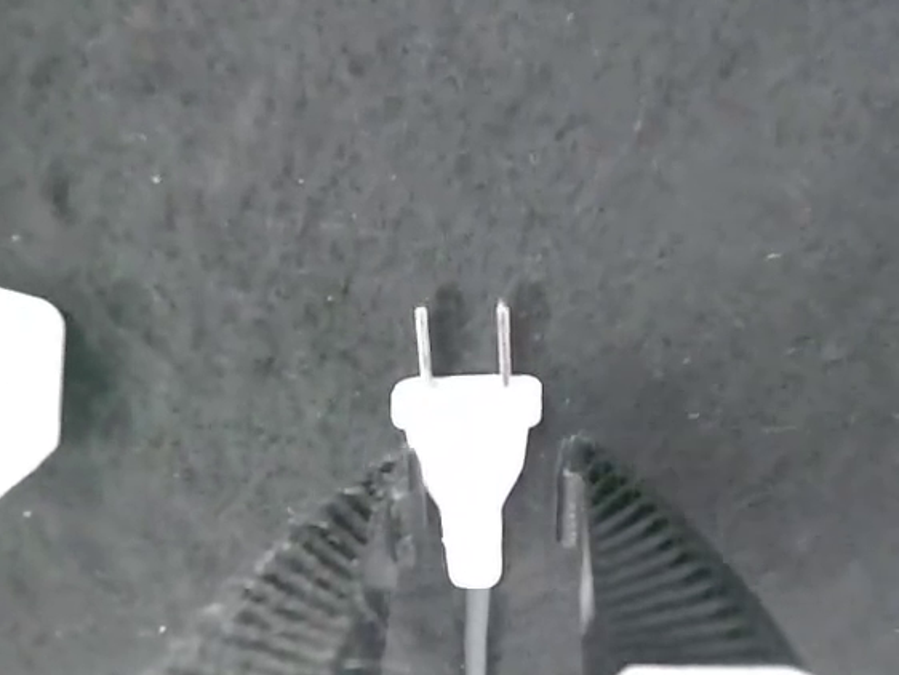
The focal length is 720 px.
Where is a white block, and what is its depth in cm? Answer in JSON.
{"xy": [10, 392], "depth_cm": 11.6}
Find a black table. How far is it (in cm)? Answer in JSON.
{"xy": [781, 192], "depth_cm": 11.4}
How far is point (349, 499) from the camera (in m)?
0.111
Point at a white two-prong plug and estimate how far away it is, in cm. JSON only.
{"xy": [464, 456], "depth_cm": 11.4}
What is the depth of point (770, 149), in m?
0.112
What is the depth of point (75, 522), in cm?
13.4
